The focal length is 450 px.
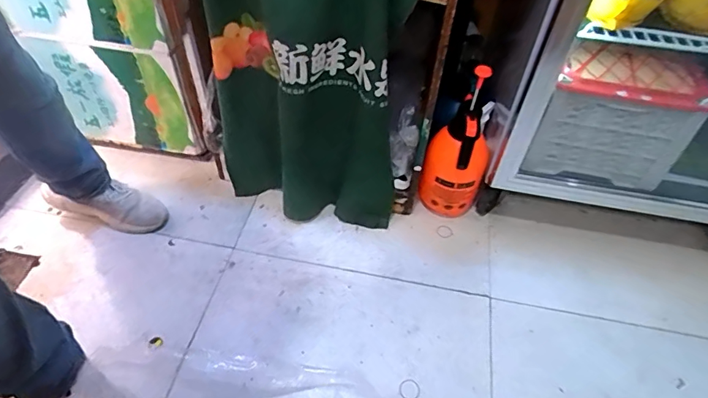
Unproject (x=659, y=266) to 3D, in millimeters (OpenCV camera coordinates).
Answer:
(715, 157, 1052)

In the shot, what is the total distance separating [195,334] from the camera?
919 mm

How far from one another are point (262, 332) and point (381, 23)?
25.41 inches

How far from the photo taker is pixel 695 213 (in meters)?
0.955

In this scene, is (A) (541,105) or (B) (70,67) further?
(B) (70,67)

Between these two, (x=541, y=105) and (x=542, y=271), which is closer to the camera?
(x=541, y=105)

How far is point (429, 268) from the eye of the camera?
1.048 meters

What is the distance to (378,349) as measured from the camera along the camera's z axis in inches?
36.12

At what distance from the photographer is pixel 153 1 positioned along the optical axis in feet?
2.977

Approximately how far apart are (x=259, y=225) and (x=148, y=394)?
0.438m

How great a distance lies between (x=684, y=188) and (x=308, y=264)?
851 mm

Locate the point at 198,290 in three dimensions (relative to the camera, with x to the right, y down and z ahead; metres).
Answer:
(-0.342, 0.201, 0.989)

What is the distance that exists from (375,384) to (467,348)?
0.204 metres

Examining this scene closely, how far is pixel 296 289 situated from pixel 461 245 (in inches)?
16.10

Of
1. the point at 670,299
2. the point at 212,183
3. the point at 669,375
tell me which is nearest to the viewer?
the point at 669,375

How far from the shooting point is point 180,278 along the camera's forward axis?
101.0 centimetres

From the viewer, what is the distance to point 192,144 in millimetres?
1206

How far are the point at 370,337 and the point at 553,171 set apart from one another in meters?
0.529

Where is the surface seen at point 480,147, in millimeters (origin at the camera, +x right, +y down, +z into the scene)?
(284, -115, 1008)

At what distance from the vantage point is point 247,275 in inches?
40.77

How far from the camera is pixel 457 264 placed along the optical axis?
105.7 centimetres

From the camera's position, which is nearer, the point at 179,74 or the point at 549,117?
the point at 549,117

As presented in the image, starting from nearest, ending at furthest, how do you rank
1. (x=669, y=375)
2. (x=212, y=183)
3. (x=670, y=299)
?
1. (x=669, y=375)
2. (x=670, y=299)
3. (x=212, y=183)
